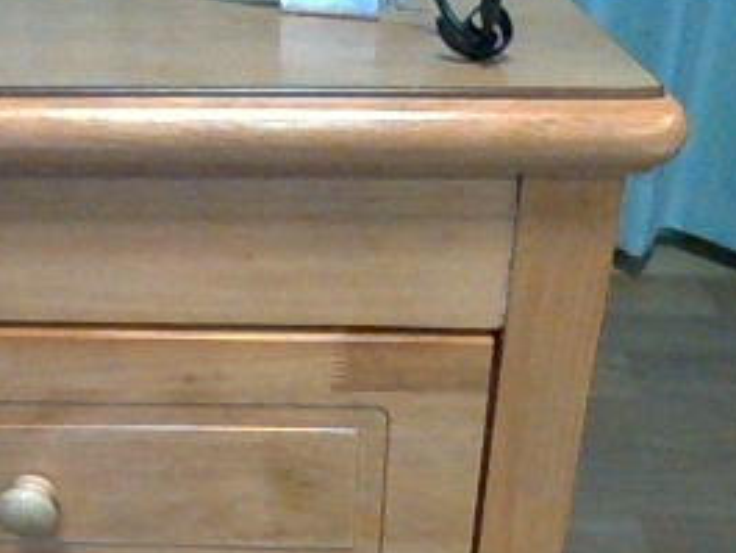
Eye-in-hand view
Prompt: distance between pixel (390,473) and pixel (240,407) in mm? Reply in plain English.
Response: Pixel (240,407) lies at a distance from pixel (390,473) of about 66mm.

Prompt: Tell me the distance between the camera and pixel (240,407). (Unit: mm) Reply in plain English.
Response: The camera depth at pixel (240,407) is 426mm.

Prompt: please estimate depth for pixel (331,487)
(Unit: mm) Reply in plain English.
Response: The camera is separated from pixel (331,487) by 444mm.

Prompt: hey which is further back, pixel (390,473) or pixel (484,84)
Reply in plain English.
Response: Seen from the camera, of pixel (390,473) and pixel (484,84) the further one is pixel (390,473).

